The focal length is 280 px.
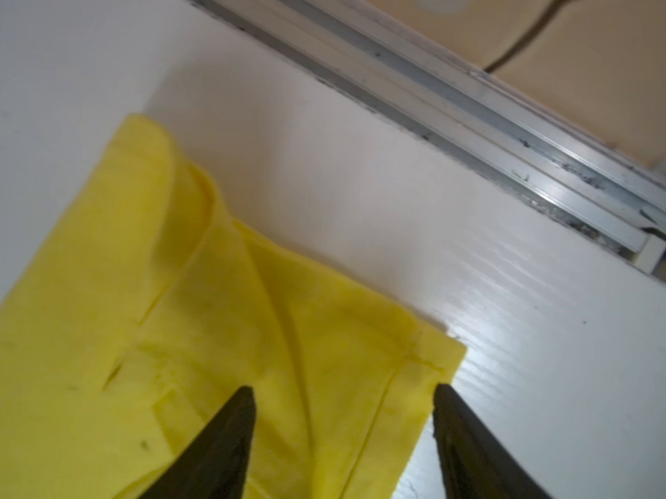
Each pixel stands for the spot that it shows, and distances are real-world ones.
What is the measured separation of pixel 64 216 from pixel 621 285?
255mm

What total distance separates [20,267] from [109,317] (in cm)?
5.2

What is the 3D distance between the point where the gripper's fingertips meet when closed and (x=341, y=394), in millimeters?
28

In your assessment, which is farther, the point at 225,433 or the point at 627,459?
the point at 627,459

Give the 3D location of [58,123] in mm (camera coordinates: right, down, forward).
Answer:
(-132, -57, 136)

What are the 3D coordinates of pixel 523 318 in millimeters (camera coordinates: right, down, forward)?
(86, 29, 125)

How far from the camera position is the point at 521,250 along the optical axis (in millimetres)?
124

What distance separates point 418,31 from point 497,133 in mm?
64

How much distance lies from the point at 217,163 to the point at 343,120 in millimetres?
61

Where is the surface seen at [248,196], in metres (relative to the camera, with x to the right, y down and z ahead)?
(-0.039, -0.023, 0.129)

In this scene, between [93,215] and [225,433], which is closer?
[225,433]

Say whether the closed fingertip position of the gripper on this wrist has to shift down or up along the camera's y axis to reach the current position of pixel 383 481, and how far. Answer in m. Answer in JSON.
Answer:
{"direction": "down", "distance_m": 0.044}

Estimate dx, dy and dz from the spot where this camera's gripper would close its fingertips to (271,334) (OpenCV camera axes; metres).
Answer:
(-0.029, -0.015, 0.027)

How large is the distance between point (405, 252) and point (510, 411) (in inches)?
3.23

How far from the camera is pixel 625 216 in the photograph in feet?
0.443

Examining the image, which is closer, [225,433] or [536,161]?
[225,433]

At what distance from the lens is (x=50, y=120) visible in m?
0.136

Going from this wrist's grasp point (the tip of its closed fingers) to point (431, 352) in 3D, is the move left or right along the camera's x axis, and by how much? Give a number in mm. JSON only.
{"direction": "right", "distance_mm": 41}

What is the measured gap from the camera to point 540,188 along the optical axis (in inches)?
5.40

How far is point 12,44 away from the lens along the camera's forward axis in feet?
0.452

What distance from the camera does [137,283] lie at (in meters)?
0.129

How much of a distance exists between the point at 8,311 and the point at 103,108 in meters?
0.099

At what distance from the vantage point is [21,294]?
0.134 meters

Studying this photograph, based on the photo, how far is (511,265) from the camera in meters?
0.124

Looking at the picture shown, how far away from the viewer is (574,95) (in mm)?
136
